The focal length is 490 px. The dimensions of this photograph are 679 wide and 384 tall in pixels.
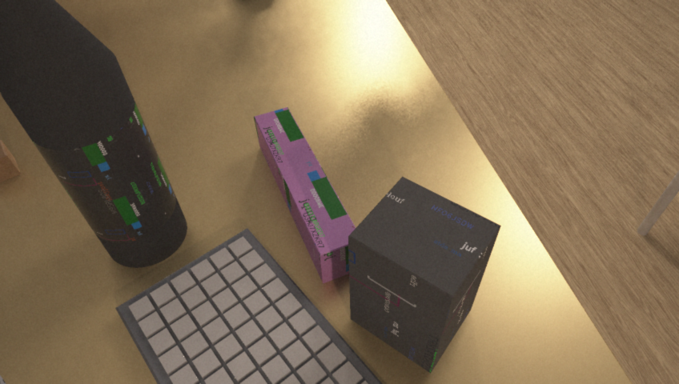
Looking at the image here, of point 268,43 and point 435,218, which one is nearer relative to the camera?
point 435,218

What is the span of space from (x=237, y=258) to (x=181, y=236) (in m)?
0.066

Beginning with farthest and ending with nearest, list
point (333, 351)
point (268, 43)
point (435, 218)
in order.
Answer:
point (268, 43), point (333, 351), point (435, 218)

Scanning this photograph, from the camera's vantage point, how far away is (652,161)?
1.634 metres

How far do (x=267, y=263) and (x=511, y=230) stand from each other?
9.08 inches

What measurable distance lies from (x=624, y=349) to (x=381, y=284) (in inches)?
45.54

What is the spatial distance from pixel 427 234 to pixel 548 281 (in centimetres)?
17.3

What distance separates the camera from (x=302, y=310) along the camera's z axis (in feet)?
1.306

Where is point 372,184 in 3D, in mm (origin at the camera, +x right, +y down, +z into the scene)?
(35, -8, 510)

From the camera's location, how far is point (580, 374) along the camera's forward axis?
37.4cm

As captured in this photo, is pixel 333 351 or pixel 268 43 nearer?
pixel 333 351

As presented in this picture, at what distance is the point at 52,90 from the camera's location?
30.7 centimetres

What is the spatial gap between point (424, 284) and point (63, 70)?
26.1 centimetres

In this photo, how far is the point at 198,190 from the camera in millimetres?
512

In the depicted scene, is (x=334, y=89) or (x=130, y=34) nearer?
(x=334, y=89)

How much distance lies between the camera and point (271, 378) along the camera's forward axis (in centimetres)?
36.2

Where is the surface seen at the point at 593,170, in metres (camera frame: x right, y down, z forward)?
(0.840, -0.073, 1.615)

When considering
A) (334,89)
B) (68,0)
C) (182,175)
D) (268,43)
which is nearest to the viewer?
(182,175)

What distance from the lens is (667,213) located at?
4.883ft

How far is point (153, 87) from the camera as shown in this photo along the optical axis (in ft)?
2.075

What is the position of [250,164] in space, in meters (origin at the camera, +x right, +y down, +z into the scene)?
(-0.098, -0.030, 0.535)

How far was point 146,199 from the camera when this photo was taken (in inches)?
15.76

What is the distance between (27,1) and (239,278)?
0.250 m
